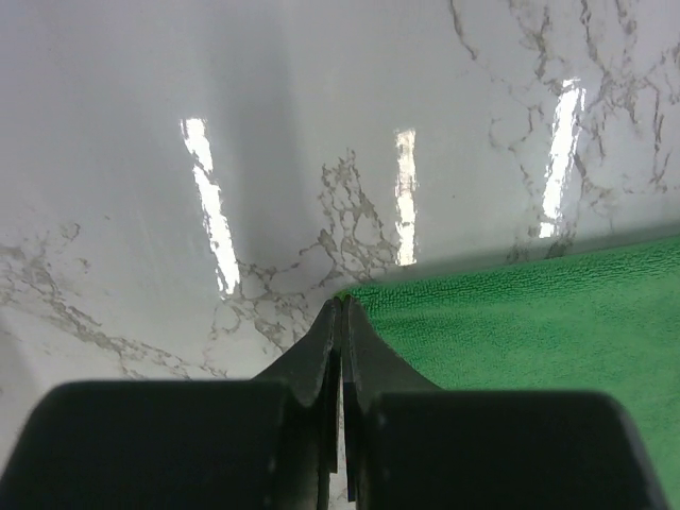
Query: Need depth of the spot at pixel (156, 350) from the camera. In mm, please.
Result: 154
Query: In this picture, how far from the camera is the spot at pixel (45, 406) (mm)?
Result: 34
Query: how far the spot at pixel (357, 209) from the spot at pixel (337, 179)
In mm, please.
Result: 13
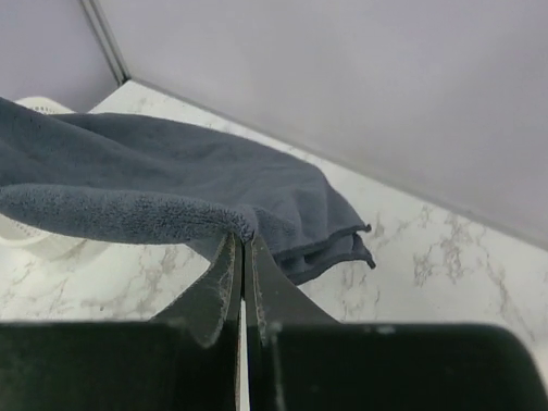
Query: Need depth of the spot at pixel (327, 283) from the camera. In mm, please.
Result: 597
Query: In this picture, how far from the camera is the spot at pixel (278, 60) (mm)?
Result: 655
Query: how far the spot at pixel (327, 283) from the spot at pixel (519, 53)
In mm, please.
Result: 356
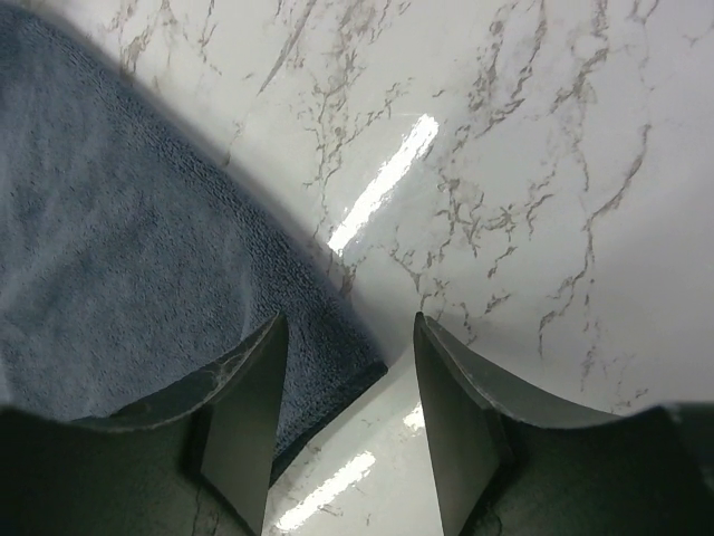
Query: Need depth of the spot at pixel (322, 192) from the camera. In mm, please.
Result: 163
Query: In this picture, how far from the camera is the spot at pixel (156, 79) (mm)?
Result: 194
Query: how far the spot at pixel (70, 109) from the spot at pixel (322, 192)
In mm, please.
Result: 149
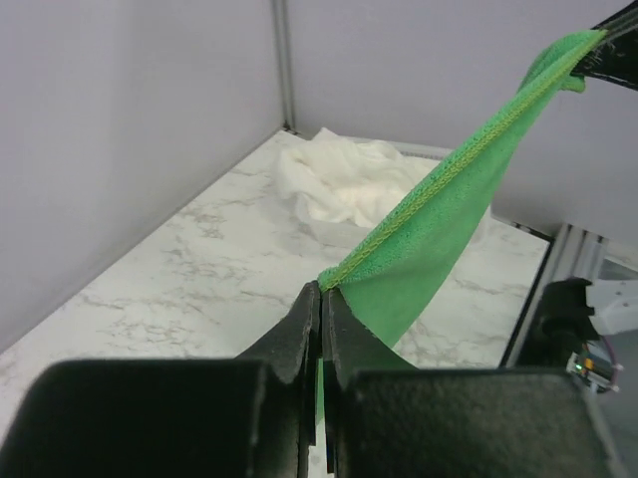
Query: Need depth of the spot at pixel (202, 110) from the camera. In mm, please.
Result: 827
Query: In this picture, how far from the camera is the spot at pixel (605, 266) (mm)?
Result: 754
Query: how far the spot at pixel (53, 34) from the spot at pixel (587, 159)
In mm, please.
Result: 901
